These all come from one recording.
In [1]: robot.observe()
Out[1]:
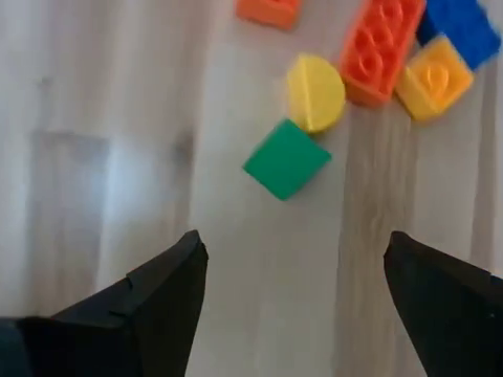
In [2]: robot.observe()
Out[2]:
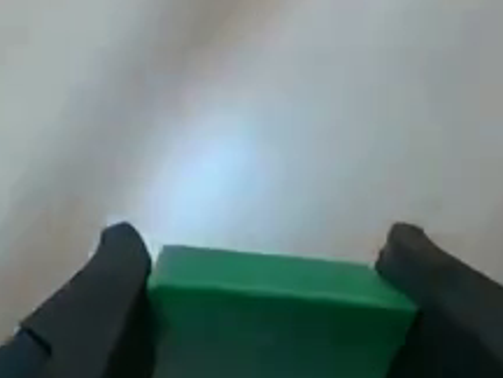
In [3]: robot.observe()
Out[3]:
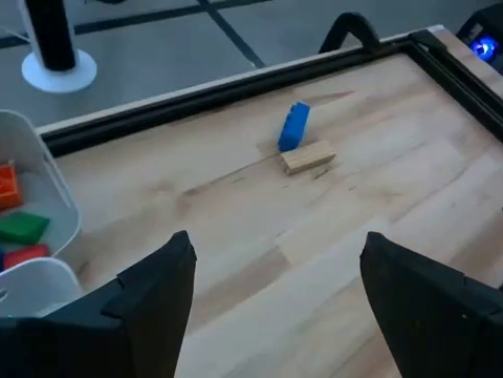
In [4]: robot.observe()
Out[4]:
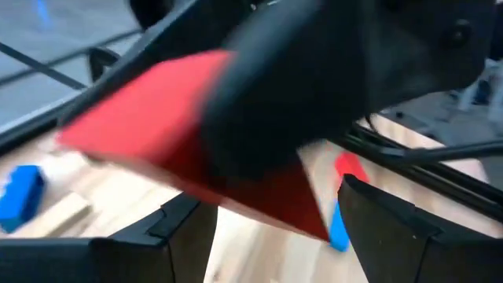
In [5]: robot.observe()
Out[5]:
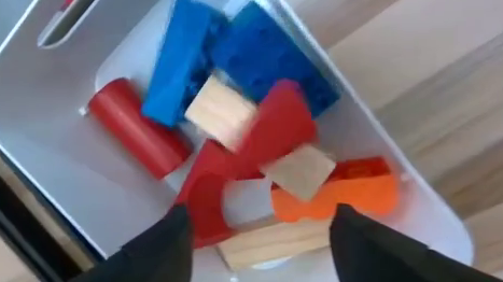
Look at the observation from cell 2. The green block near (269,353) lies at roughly 9.4 cm from the camera.
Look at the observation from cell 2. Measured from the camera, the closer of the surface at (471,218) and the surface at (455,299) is the surface at (455,299).
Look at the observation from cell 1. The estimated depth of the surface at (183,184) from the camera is 18.3 cm.
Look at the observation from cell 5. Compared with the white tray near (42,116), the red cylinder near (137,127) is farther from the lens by 2.8 cm.
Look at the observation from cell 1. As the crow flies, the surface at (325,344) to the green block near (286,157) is 11.2 cm.
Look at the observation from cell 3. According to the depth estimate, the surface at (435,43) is 65.9 cm from the camera.
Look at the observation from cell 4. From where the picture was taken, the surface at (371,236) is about 8.0 cm away.
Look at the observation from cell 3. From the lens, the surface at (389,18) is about 248.4 cm away.
